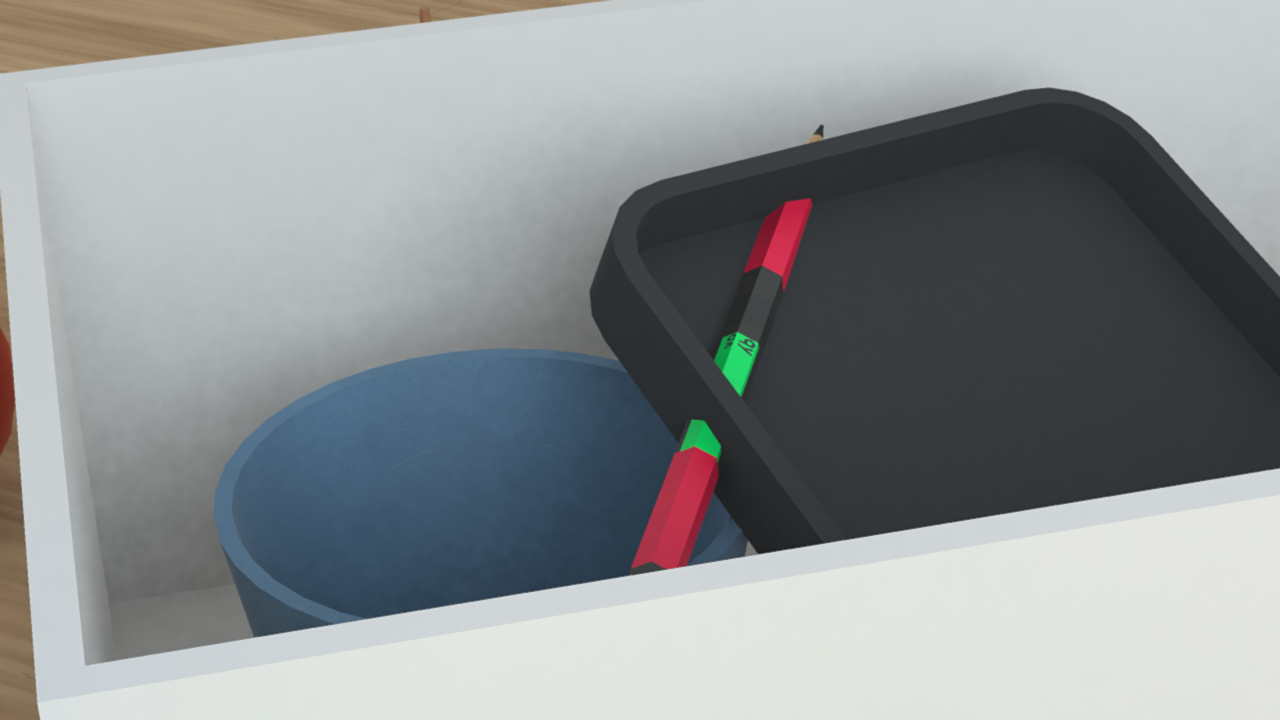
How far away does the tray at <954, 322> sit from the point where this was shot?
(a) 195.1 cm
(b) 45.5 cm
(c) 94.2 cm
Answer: b
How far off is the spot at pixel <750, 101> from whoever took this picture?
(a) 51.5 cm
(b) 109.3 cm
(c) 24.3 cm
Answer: a
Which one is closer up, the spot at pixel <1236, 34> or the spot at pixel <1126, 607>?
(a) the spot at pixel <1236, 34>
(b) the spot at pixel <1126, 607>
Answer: b
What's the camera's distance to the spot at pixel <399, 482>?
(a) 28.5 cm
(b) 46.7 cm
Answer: b
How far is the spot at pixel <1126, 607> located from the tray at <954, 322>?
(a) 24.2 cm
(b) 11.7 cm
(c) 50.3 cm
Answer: b
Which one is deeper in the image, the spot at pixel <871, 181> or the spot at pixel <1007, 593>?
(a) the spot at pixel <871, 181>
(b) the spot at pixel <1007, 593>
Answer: a
